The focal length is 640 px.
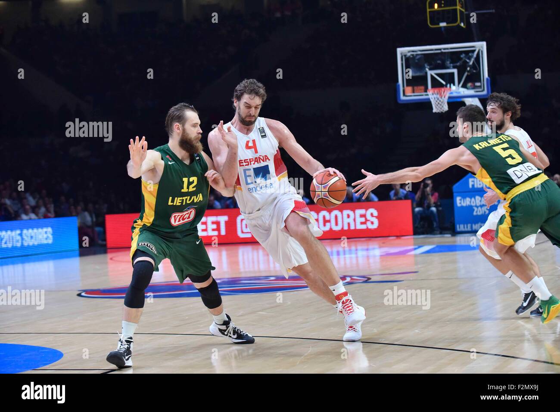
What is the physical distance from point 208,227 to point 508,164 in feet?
40.5

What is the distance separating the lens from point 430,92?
50.9ft

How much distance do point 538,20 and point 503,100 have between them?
17280 millimetres

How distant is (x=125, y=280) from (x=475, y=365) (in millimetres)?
7252

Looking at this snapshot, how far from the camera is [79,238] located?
18.3 m

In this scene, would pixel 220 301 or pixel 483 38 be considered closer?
pixel 220 301

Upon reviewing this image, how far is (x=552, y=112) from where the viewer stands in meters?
19.6

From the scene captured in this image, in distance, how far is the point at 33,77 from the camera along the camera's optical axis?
2280cm

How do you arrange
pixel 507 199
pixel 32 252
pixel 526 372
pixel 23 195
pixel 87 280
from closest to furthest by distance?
pixel 526 372, pixel 507 199, pixel 87 280, pixel 32 252, pixel 23 195

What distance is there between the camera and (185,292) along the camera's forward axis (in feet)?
27.8

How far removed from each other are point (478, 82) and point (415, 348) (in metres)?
12.0

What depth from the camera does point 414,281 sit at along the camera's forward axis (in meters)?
8.34

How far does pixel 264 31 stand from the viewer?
2328 cm

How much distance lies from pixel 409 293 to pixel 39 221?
11.8 m

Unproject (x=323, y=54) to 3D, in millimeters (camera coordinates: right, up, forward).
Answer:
(1538, 5349, 22484)

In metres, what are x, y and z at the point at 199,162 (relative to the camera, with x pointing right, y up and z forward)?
(-0.65, 0.35, 5.18)

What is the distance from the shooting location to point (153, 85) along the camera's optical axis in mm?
22688

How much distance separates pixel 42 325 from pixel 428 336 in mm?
3842

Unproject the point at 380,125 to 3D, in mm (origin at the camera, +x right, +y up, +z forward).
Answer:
(3359, 2716, 21438)

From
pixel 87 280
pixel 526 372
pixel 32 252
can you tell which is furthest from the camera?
pixel 32 252

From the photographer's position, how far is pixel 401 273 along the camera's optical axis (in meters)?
9.30
